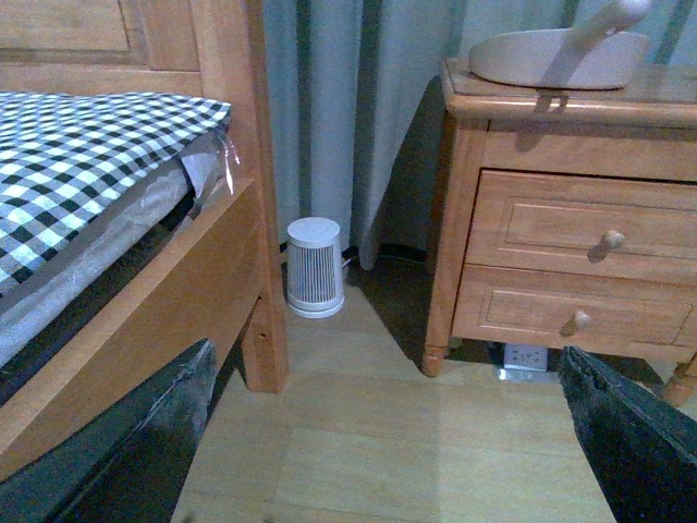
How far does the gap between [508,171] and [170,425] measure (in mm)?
561

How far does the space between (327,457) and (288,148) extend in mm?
592

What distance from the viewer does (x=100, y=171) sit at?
11.89 inches

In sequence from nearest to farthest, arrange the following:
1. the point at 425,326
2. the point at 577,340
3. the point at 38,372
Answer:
the point at 38,372, the point at 577,340, the point at 425,326

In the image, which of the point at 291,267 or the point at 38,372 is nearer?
the point at 38,372

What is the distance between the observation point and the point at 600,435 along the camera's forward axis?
85 mm

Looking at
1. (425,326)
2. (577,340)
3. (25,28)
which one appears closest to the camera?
(25,28)

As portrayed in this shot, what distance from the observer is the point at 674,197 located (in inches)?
21.14

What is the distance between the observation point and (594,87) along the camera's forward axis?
53.9 cm

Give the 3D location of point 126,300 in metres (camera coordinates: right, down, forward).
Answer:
(-0.159, 0.023, 0.311)

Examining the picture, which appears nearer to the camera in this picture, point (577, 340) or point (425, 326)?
point (577, 340)

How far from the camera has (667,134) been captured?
50.2 centimetres

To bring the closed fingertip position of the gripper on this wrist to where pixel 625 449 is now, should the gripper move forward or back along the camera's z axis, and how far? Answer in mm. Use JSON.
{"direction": "back", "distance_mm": 23}

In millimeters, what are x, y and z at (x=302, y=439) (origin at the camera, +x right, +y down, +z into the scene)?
(-72, 272, 685)

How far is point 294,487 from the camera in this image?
0.62 meters

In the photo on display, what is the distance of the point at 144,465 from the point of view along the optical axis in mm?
73

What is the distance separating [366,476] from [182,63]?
59.1cm

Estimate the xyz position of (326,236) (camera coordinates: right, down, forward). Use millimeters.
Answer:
(-44, -62, 876)

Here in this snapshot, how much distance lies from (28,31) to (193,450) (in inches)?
23.27

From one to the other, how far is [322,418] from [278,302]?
212mm

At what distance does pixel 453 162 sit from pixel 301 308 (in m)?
0.50

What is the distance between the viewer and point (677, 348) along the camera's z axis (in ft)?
2.09

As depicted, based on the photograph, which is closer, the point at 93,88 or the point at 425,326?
the point at 93,88

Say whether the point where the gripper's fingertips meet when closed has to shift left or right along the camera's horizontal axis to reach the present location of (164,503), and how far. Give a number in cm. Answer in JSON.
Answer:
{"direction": "left", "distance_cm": 4.4}

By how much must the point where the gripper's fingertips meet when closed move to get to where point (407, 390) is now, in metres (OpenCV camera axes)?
(0.097, 0.196, 0.667)

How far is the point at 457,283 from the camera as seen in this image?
66.3 centimetres

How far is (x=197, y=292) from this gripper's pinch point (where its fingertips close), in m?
0.33
